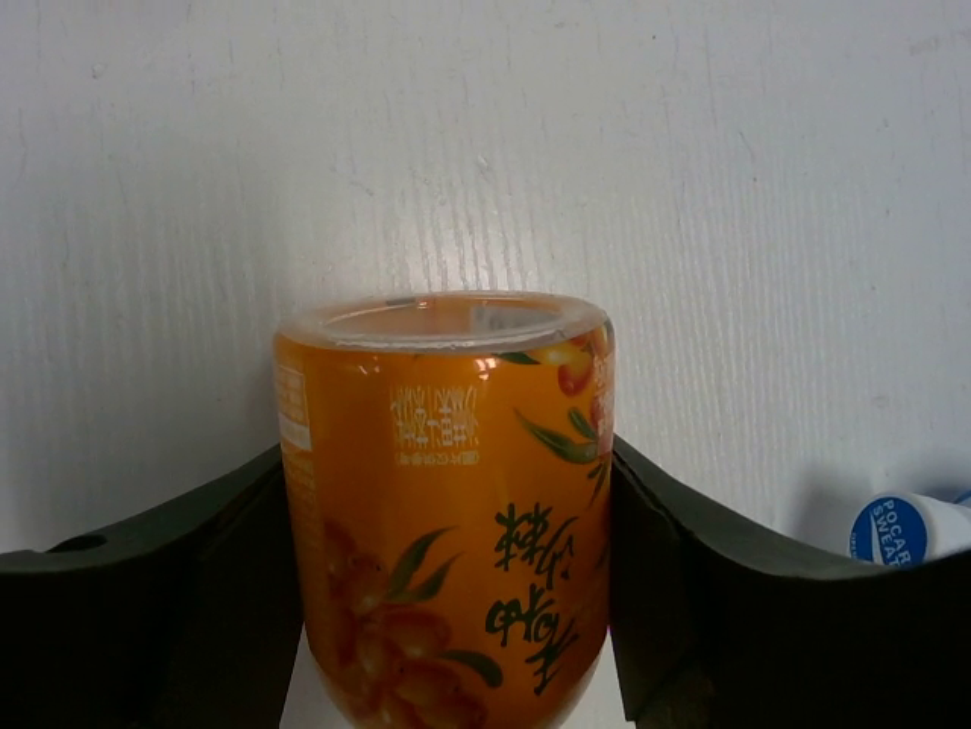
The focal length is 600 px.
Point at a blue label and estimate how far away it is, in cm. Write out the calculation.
Pixel: (888, 535)
Edges: (853, 525), (927, 536)
Apparent span = sqrt((927 - 853)**2 + (536 - 525)**2) = 75 px
Actual span ~ 1.9 cm
Distance from the camera = focal length * actual span / apparent span = 600 * 1.9 / 75 = 15.2 cm
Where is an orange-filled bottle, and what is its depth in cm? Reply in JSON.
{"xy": [446, 418], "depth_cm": 8.4}
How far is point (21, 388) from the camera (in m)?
0.14
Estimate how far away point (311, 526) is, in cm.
9.4
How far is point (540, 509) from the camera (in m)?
0.09
